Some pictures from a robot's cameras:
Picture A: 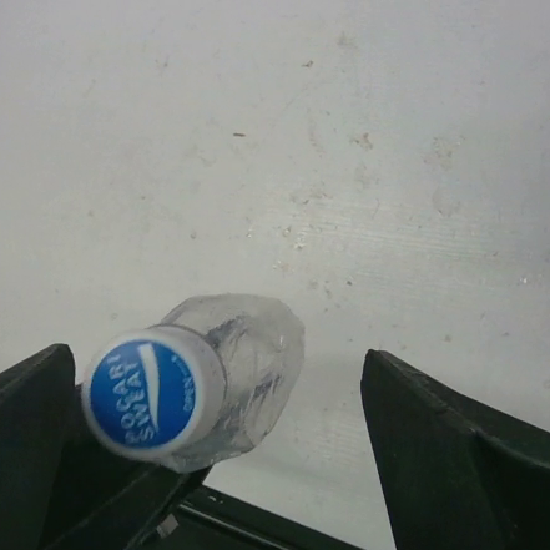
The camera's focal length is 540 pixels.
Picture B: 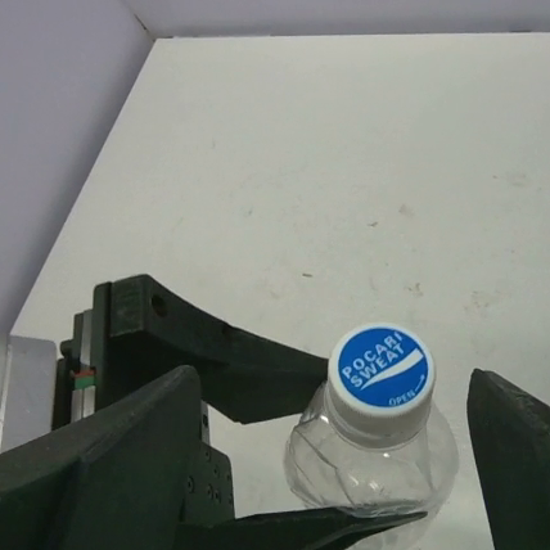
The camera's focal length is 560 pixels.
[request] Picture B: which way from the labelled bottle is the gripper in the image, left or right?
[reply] left
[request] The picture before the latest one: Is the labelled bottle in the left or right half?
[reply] left
